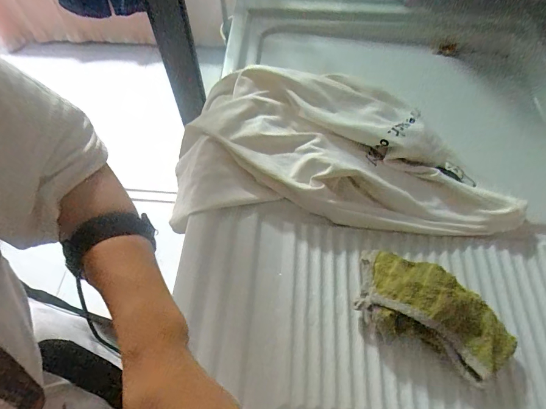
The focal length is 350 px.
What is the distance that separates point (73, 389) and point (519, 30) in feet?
2.665

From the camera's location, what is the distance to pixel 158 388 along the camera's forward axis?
22.7 cm

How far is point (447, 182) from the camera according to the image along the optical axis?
431mm

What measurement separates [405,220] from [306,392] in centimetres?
22.0

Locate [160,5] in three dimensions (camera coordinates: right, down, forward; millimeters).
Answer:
(-230, -409, 725)

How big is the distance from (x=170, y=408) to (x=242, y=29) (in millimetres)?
680

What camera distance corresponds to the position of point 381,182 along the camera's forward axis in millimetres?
419

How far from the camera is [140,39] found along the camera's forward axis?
1860mm

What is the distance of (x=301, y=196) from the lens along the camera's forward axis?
422 millimetres

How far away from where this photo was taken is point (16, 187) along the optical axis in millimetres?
247

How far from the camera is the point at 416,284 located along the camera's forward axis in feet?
1.137

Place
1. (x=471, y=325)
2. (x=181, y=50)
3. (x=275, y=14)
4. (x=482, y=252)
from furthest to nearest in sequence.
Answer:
(x=181, y=50) → (x=275, y=14) → (x=482, y=252) → (x=471, y=325)

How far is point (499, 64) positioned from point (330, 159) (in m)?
0.472

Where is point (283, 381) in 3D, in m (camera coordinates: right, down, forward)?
(0.010, 0.172, 0.344)

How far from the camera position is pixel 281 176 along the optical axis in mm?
424

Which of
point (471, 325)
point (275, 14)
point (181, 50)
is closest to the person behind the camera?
point (471, 325)

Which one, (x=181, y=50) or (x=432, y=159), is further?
(x=181, y=50)

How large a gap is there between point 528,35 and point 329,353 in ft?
2.079

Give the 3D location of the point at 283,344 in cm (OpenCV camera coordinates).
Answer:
(1.0, 14.3, 36.1)

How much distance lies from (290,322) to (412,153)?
24.8 centimetres

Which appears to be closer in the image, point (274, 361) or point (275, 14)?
point (274, 361)

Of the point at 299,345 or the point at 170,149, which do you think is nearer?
the point at 299,345

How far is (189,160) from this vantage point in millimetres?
466
